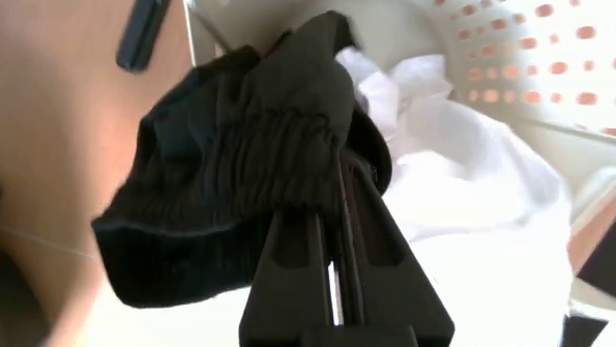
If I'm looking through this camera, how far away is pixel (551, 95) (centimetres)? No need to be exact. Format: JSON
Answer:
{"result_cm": 40}
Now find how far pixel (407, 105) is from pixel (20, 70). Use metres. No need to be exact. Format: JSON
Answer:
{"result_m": 0.60}
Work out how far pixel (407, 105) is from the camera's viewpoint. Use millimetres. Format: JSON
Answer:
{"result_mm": 533}
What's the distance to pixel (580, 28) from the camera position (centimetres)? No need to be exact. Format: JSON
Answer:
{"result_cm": 35}
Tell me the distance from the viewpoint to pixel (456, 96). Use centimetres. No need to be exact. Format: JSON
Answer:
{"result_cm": 54}
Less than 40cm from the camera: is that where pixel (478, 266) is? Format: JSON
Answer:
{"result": true}
